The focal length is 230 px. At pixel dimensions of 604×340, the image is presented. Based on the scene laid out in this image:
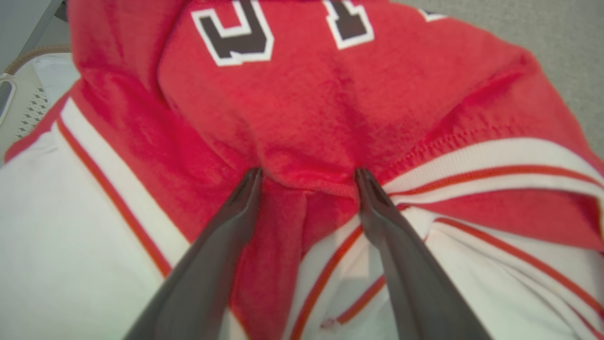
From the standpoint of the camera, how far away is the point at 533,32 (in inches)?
4.69

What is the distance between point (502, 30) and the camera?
11.9 cm

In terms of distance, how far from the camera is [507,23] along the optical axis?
0.121m

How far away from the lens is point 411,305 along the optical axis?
58mm

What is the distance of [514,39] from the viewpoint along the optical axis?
11.8 centimetres

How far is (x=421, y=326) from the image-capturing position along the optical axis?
2.13 inches

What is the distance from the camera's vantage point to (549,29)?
120 millimetres

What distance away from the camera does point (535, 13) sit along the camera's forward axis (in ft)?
0.403
